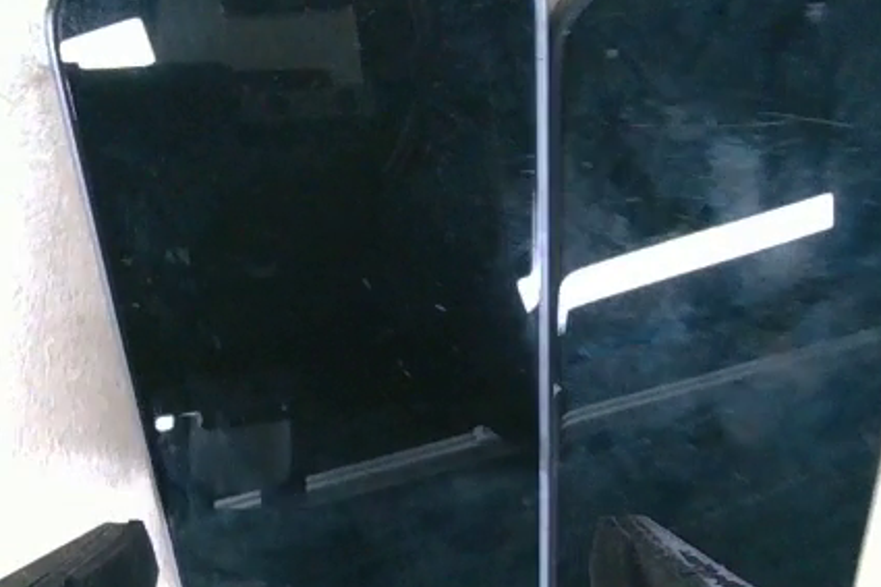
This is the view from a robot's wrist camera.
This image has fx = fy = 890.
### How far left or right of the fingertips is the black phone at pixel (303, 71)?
0.9 centimetres left

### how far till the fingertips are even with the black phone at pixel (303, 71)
~3.8 centimetres

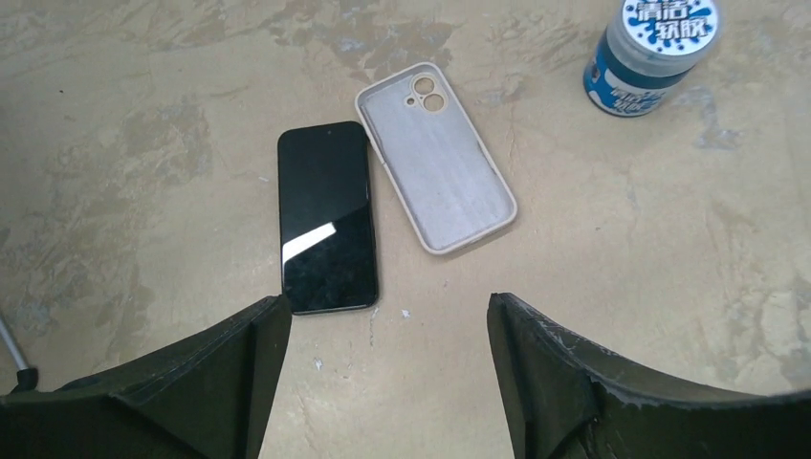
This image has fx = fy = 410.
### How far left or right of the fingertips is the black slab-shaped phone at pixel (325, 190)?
5.8 centimetres left

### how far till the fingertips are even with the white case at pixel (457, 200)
~14.6 centimetres

